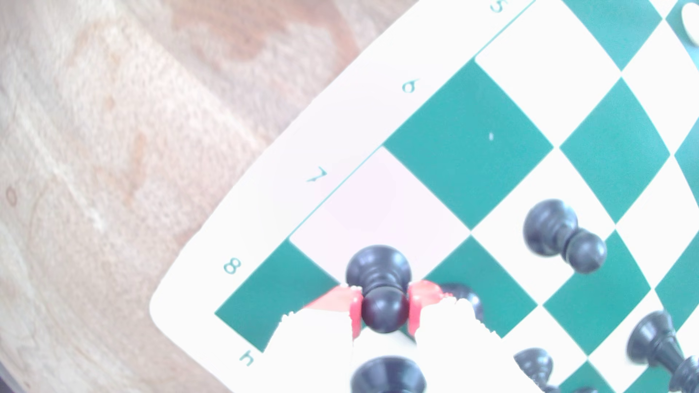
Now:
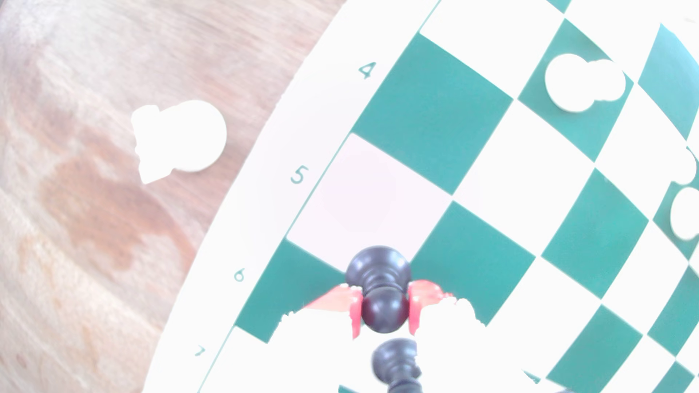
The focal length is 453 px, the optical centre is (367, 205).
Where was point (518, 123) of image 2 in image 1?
[666, 34]
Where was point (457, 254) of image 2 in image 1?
[619, 124]
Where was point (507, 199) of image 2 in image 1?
[656, 90]
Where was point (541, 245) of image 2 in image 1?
[673, 144]
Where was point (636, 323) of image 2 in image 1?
out of view
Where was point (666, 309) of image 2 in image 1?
out of view
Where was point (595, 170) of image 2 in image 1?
out of view
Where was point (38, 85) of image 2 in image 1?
out of view
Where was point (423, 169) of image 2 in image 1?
[603, 36]
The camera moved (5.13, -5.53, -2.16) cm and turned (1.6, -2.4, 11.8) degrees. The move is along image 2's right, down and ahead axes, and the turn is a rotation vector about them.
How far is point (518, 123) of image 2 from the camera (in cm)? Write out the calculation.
In image 1: (666, 34)
Lens distortion: too large to triangulate
Estimated depth: about 13.4 cm
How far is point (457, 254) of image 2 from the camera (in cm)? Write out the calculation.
In image 1: (619, 124)
Lens distortion: too large to triangulate
Estimated depth: about 14.1 cm
